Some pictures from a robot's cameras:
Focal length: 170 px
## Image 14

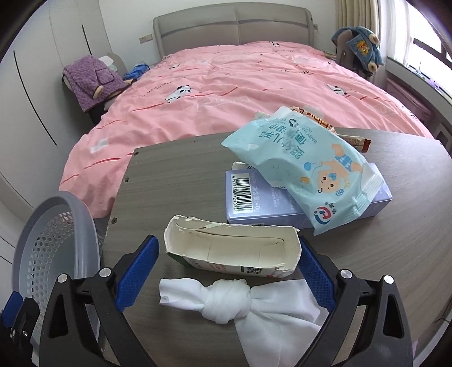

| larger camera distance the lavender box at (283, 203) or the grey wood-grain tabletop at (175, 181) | grey wood-grain tabletop |
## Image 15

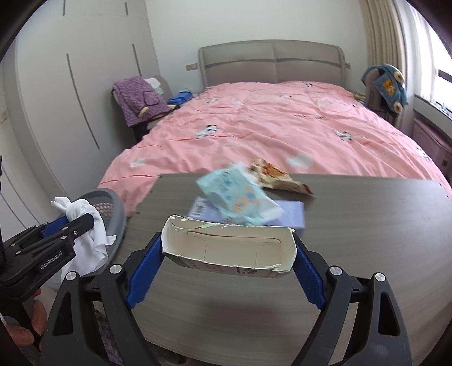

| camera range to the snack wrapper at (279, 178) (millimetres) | 274 |
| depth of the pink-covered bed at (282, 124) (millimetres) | 648 |
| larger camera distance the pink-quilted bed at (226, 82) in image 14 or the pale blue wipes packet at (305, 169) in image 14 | pink-quilted bed |
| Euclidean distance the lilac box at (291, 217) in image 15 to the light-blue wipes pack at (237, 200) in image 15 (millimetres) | 69 |
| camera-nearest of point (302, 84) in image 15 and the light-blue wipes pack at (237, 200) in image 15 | light-blue wipes pack at (237, 200) in image 15 |
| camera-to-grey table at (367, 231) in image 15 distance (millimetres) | 187 |
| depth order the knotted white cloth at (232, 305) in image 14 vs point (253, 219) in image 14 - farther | point (253, 219) in image 14 |
